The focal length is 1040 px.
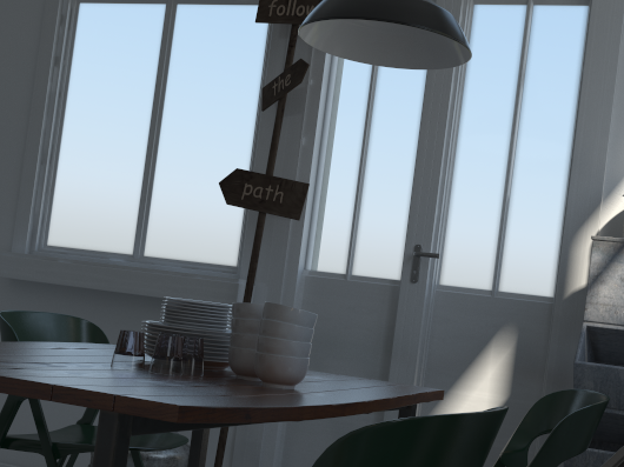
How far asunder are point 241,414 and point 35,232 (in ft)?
12.7

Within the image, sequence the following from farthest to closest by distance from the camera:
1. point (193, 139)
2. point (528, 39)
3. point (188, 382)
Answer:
point (193, 139), point (528, 39), point (188, 382)

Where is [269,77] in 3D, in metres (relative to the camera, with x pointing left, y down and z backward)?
(0.20, -0.75, -5.15)

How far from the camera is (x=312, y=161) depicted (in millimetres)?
5009

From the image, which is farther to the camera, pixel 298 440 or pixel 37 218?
pixel 37 218

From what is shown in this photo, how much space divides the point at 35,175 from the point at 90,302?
765mm

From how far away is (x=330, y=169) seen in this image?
5.03m

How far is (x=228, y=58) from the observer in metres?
5.35

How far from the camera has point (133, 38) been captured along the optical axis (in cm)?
563

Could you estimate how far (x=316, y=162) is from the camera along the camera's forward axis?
16.5ft

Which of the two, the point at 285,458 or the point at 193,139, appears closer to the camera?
the point at 285,458

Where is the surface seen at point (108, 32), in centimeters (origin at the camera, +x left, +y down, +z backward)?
(105, -105, -570)

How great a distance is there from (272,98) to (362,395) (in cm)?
250

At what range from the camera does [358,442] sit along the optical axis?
1593 millimetres

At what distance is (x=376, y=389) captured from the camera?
9.77ft

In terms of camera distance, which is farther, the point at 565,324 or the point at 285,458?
the point at 285,458

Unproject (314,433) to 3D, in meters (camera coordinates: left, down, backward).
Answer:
(-0.01, 0.94, -4.88)

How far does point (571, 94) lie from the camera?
454 cm

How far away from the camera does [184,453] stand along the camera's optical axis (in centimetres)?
456

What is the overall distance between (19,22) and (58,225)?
3.70 ft

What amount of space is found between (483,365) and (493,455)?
0.40 m

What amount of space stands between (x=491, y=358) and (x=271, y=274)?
3.75ft

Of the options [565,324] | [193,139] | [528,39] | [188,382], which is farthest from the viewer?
[193,139]
